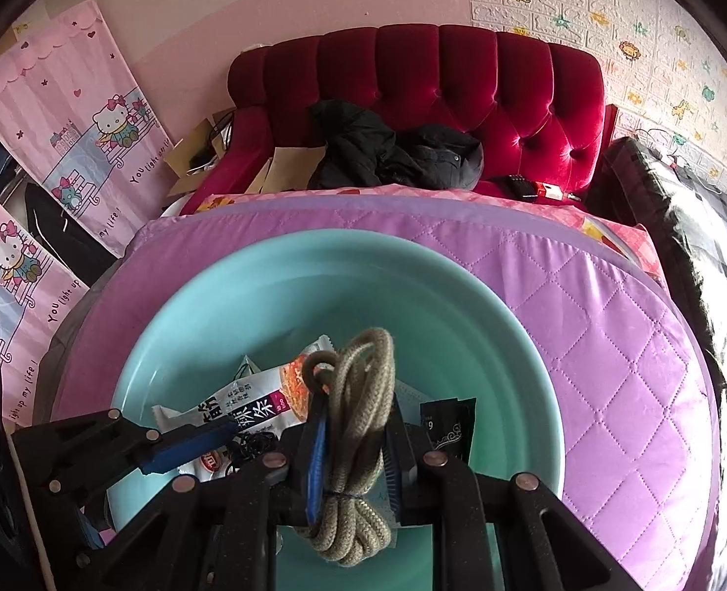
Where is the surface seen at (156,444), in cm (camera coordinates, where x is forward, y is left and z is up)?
(10.7, 10.0, -6.9)

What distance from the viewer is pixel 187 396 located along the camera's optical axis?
0.635ft

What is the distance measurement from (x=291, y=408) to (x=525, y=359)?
133 millimetres

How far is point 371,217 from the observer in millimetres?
317

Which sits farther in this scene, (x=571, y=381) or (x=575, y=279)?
(x=575, y=279)

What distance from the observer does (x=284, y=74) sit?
77.1 centimetres

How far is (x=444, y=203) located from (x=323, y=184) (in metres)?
0.502

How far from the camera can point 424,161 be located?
0.725 meters

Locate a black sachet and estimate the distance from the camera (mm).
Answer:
(451, 425), 154 mm

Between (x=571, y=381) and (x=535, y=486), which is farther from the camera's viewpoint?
(x=571, y=381)

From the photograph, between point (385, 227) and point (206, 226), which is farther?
point (206, 226)

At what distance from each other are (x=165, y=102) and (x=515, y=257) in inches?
61.54

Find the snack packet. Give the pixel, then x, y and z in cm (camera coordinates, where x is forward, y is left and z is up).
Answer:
[257,410], at (16.8, 6.5, -7.0)

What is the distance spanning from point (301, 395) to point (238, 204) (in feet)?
0.994

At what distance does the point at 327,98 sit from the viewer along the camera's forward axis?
2.650 ft

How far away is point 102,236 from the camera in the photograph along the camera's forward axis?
873 mm

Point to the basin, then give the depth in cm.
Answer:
[508, 337], 13.4 cm

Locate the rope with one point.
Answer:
(355,425)

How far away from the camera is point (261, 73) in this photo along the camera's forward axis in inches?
30.52

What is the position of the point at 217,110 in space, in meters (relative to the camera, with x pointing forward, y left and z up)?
(1.051, 0.631, 0.845)

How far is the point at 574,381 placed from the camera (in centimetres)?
19.1
